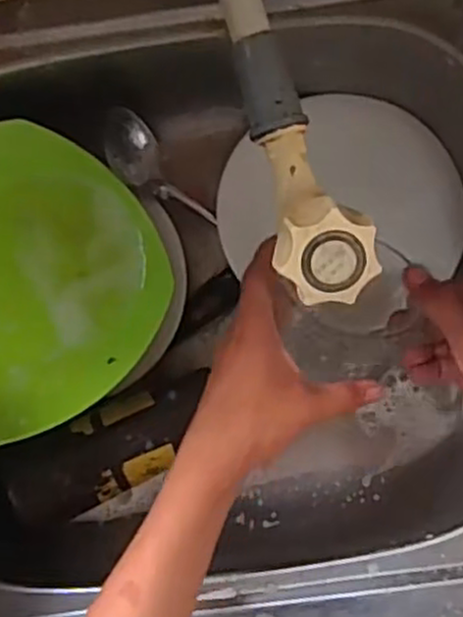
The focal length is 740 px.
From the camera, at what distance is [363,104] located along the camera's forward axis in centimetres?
60.6

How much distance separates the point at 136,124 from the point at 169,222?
0.266ft

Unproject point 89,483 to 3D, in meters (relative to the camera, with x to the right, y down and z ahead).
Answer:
(-0.106, 0.131, 0.565)

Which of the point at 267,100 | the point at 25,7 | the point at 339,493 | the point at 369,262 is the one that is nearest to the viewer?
the point at 369,262

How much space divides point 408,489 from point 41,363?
0.295 meters

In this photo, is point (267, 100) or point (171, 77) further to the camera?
point (171, 77)

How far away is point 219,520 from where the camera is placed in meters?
0.416

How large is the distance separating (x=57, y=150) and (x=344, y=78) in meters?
0.229

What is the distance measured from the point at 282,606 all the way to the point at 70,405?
200mm

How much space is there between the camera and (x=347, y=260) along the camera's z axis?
34.2 cm

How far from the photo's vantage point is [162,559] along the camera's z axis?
39.2cm

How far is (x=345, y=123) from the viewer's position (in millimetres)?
622

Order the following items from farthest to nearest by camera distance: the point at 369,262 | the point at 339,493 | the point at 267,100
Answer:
1. the point at 339,493
2. the point at 267,100
3. the point at 369,262

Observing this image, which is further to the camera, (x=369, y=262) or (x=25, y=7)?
(x=25, y=7)

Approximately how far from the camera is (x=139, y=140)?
59.5 centimetres

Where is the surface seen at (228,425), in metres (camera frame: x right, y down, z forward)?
(-0.001, 0.068, 0.431)

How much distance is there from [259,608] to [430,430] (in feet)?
0.666

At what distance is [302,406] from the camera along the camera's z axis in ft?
1.446

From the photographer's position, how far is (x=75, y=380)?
544mm

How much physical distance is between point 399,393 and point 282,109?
0.954ft

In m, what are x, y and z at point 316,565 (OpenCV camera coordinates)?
(0.057, 0.172, 0.495)

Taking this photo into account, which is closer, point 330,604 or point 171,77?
point 330,604

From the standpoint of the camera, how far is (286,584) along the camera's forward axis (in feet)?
1.615
